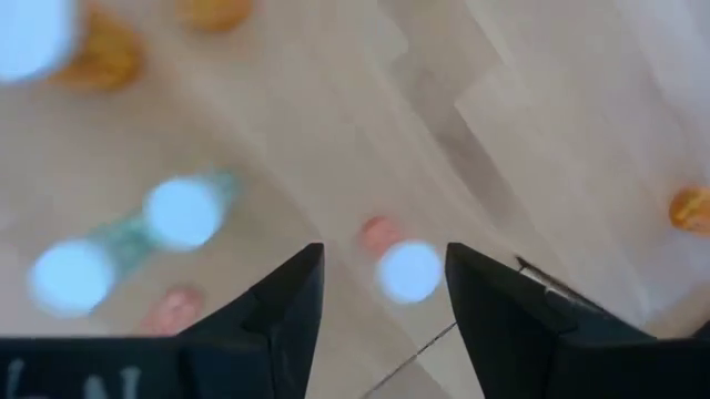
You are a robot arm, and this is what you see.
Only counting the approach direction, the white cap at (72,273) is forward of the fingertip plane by 0.017 meters.
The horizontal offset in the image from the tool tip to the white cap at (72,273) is 0.114 meters to the left.
